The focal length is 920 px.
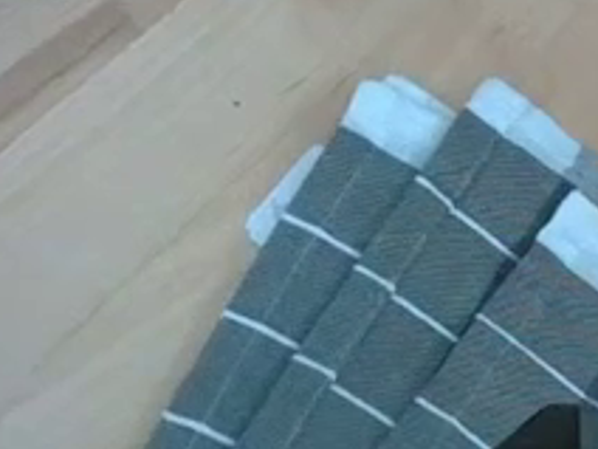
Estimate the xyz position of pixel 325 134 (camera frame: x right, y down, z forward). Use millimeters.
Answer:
(9, -27, 283)

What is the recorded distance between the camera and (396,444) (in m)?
0.261

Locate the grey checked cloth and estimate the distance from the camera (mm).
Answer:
(455, 368), 266 mm

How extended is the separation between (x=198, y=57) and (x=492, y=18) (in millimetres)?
91

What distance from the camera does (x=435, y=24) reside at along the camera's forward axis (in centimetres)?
29.2

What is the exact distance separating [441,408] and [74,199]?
116mm

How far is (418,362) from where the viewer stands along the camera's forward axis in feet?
0.873

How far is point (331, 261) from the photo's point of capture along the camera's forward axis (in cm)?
26.8

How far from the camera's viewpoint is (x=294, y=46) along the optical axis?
0.287m

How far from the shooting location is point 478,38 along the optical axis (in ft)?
0.957

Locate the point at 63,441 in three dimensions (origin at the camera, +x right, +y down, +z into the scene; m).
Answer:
(-0.060, 0.058, 0.262)

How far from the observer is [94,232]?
0.897ft

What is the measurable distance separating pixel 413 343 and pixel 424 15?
10.3cm

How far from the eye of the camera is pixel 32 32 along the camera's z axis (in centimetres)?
28.3

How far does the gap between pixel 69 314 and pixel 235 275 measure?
44mm
